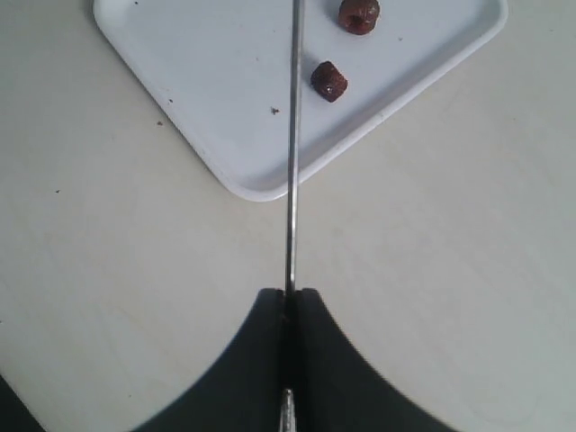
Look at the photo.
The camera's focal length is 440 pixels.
How far back from the lens is the point at x=404, y=365 in centimeters?

From where the picture was taken, the point at x=404, y=365 is about 28.4cm away.

Is the point at x=148, y=240 less than 13cm away from where the picture was taken? (Y/N)

N

Between the point at x=543, y=173 and the point at x=68, y=284, which is further from where the shot was taken?

Between the point at x=68, y=284 and the point at x=543, y=173, the more distant from the lens is the point at x=543, y=173.

Distance of the point at x=135, y=158 from the lens in centimeters?

The range from the camera to the point at x=135, y=158 is 29.7cm.

Work out how far the point at x=40, y=49 is from the camera's viewpoint. (in centimeters)

The point at x=40, y=49 lies at roughly 30.7cm from the camera.

From this vantage point, how far off is the point at x=322, y=148 in centimeters?

Seen from the camera, the point at x=322, y=148 lies at a depth of 30.8cm.

